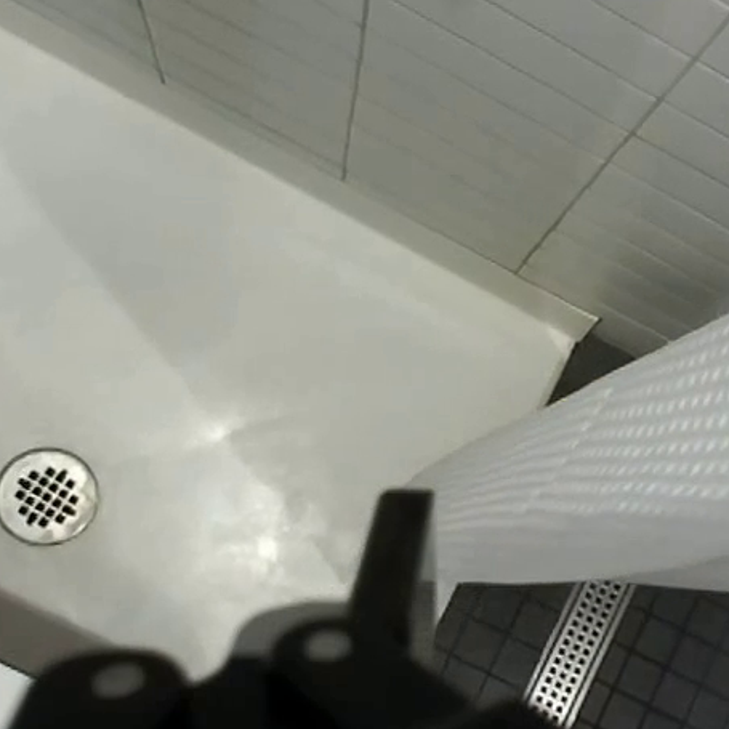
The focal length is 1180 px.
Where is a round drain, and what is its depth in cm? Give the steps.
Pixel: (45, 495)
Edges: (46, 449), (46, 545)
Span in pixels = 545 - 449 = 96 px
Actual span: about 12.4 cm
Distance = focal length * actual span / span in pixels = 1180 * 12.4 / 96 = 152.4 cm
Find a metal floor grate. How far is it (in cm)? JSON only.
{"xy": [579, 652], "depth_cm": 153.1}
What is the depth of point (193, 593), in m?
1.53
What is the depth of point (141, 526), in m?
1.53
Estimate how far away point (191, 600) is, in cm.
152.8
